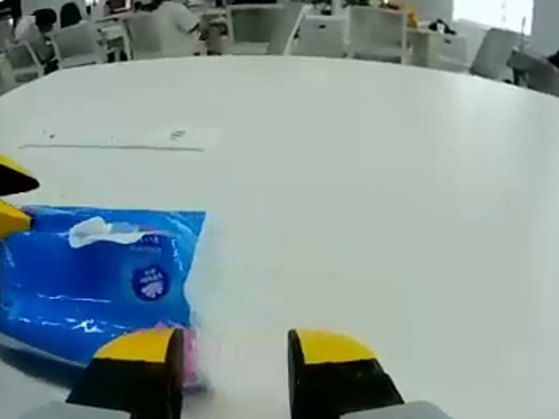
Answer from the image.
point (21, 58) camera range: 232.8cm.
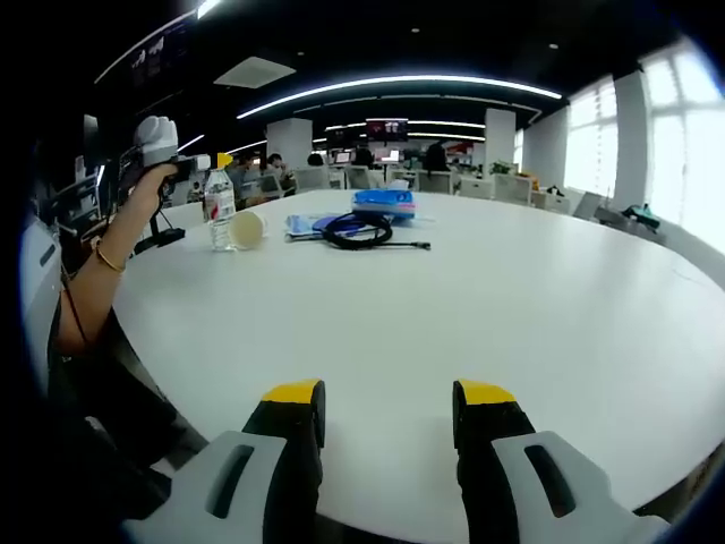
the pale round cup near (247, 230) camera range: 38.2cm.
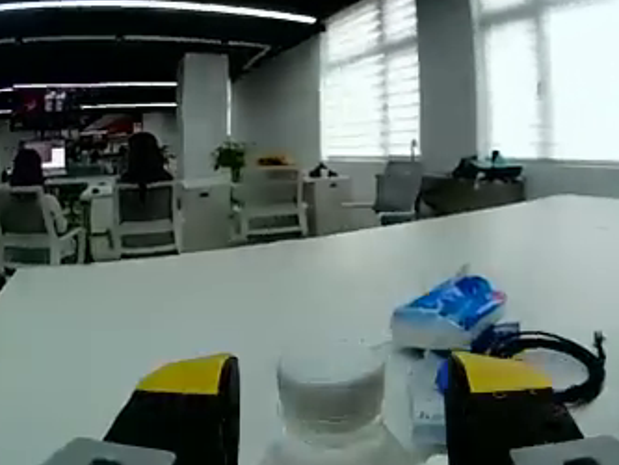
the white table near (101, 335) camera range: 49.8cm.
